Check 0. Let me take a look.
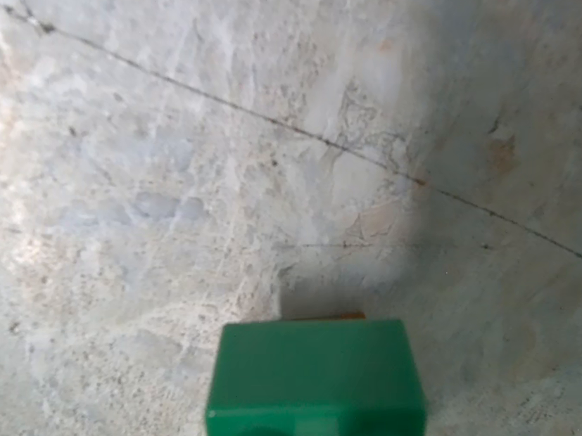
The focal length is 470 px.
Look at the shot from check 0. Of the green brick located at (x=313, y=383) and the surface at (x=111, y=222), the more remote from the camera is the surface at (x=111, y=222).
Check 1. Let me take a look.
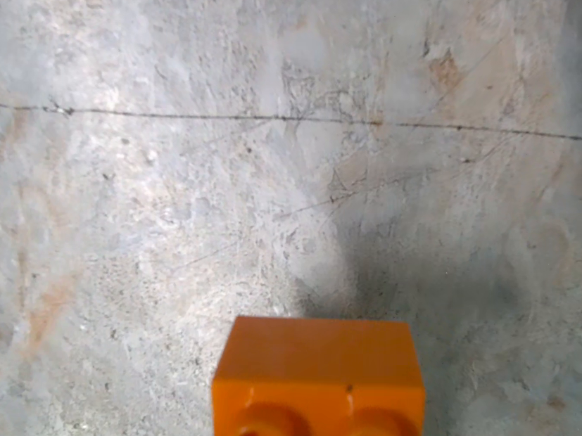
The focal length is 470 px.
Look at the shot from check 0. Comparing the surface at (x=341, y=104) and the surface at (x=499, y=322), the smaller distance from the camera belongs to the surface at (x=341, y=104).
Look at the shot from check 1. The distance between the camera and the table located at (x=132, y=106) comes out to 118 millimetres.
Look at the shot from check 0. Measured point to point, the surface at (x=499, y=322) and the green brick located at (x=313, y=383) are 69 millimetres apart.
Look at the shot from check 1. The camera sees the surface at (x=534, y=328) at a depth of 126 millimetres.
